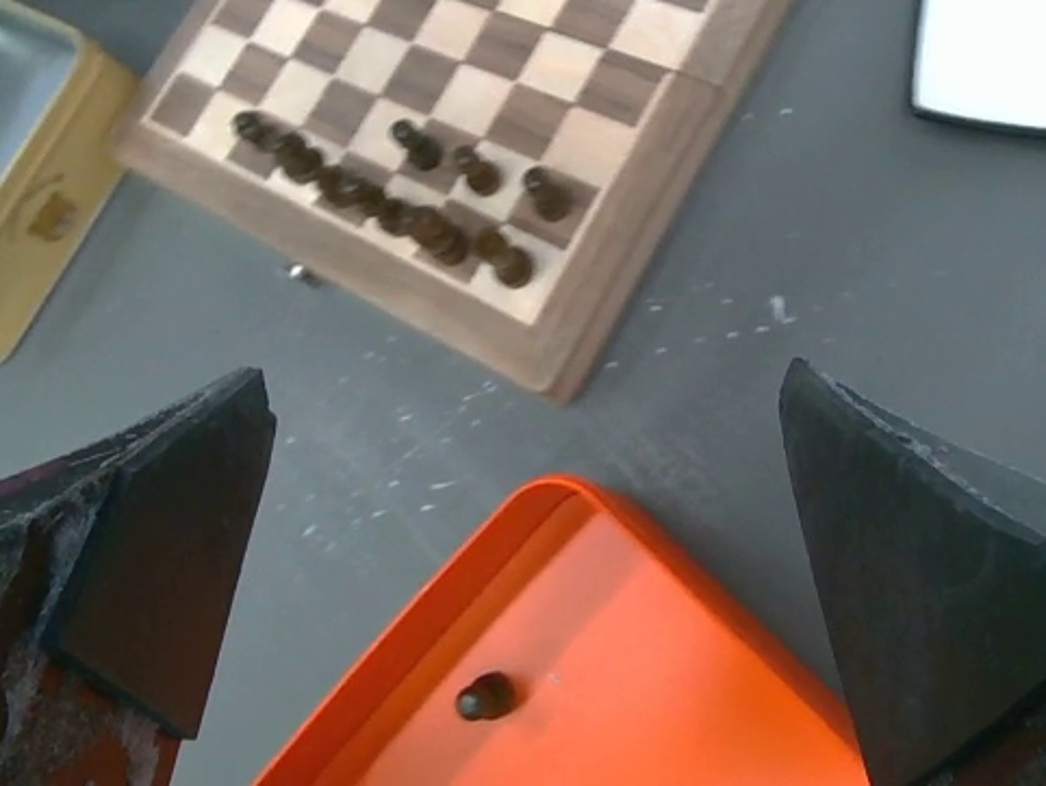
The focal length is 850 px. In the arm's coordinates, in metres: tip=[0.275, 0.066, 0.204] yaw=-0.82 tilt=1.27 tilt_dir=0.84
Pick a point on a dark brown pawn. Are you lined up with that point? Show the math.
Dark brown pawn: at (513, 263)
Spot straight below the gripper: (673, 513)
Gap right in the picture ~ -0.053 m
Gap up in the picture ~ 0.094 m
Picture right, in the arm's axes = (cos(yaw), sin(yaw)) = (cos(-0.82), sin(-0.82)) = (0.682, -0.731)
Picture up, in the arm's axes = (-sin(yaw), cos(yaw)) = (0.731, 0.682)
Move = gap right * picture right + gap up * picture up = -0.053 * (0.682, -0.731) + 0.094 * (0.731, 0.682) = (0.033, 0.103) m
Goal = tip + move = (0.275, 0.066) + (0.033, 0.103) = (0.308, 0.169) m
Length of the move = sqrt(0.033**2 + 0.103**2) = 0.108 m
Lined up (within 0.02 m)? 0.108 >= 0.02, so no
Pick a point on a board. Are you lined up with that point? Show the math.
Board: at (532, 3)
Spot straight below the gripper: (673, 513)
Gap right in the picture ~ -0.048 m
Gap up in the picture ~ 0.224 m
Picture right, in the arm's axes = (cos(yaw), sin(yaw)) = (cos(-0.82), sin(-0.82)) = (0.682, -0.731)
Picture up, in the arm's axes = (-sin(yaw), cos(yaw)) = (0.731, 0.682)
Move = gap right * picture right + gap up * picture up = -0.048 * (0.682, -0.731) + 0.224 * (0.731, 0.682) = (0.131, 0.188) m
Goal = tip + move = (0.275, 0.066) + (0.131, 0.188) = (0.406, 0.254) m
Length of the move = sqrt(0.131**2 + 0.188**2) = 0.229 m
Lined up (within 0.02 m)? 0.229 >= 0.02, so no
